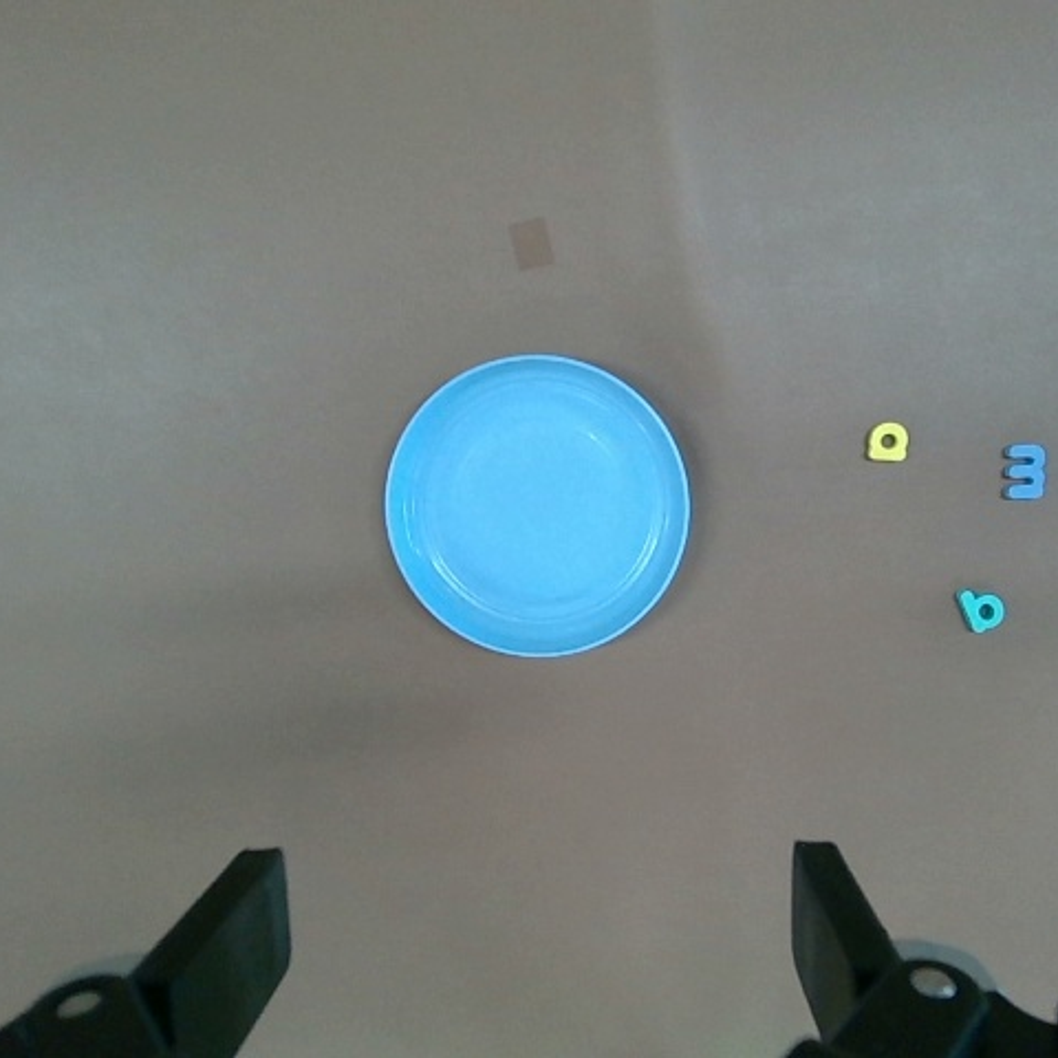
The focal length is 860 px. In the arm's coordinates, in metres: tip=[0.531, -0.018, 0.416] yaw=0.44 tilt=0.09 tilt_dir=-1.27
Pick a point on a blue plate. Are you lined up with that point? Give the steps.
Blue plate: pixel (538, 483)
Spot straight below the gripper: (590, 519)
Offset right in the picture ≈ -0.035 m
Offset up in the picture ≈ 0.025 m
Picture right, in the arm's axes = (cos(yaw), sin(yaw)) = (cos(0.44), sin(0.44)) = (0.905, 0.426)
Picture up, in the arm's axes = (-sin(yaw), cos(yaw)) = (-0.426, 0.905)
Move = offset right * picture right + offset up * picture up = -0.035 * (0.905, 0.426) + 0.025 * (-0.426, 0.905) = (-0.042, 0.008) m
New position = tip + move = (0.531, -0.018) + (-0.042, 0.008) = (0.489, -0.010) m
Distance to move = sqrt((-0.042)^2 + 0.008^2) = 0.043 m
Lined up (within 0.02 m)? 0.043 >= 0.02, so no
